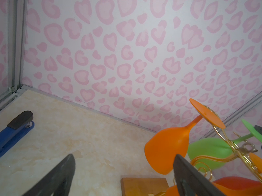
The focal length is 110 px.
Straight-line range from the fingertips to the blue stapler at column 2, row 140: 35.8 cm.
